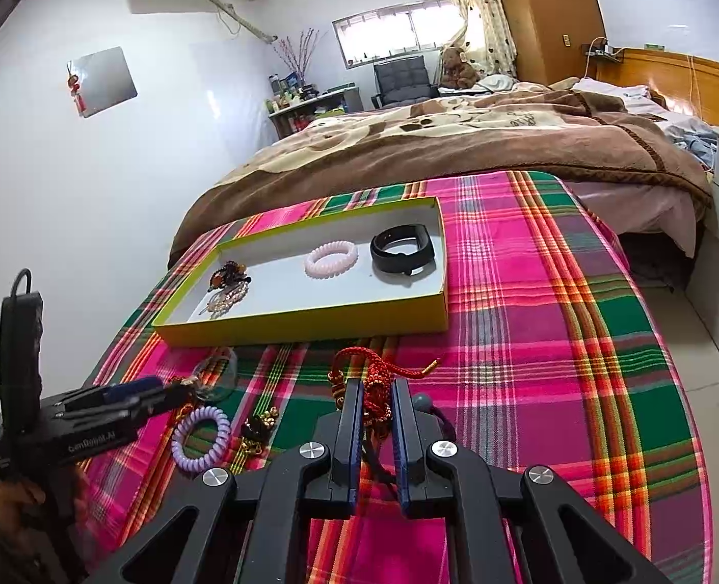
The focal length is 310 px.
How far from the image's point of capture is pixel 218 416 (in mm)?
187

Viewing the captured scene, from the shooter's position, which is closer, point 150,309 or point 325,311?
point 325,311

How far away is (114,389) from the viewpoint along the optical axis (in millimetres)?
196

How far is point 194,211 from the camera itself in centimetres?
90.7

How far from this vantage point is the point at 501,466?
12.3cm

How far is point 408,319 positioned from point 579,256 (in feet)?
0.524

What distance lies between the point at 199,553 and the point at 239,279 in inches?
12.70

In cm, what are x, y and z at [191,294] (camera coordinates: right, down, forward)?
(-19.5, 0.1, 32.8)

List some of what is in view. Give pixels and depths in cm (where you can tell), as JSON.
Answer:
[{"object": "red knotted cord", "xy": [376, 387]}, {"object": "plaid tabletop", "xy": [529, 325], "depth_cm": 18.0}]

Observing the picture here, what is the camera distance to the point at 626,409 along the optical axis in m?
0.113

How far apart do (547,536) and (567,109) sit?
1.341 meters

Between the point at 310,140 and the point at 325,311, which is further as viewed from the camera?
the point at 310,140

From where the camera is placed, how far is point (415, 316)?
0.194m

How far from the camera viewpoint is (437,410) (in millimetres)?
155

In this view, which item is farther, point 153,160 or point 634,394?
point 153,160

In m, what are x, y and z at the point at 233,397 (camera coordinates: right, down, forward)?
(-0.094, 0.076, 0.209)

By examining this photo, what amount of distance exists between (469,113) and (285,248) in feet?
3.165

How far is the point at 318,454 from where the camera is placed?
0.239ft
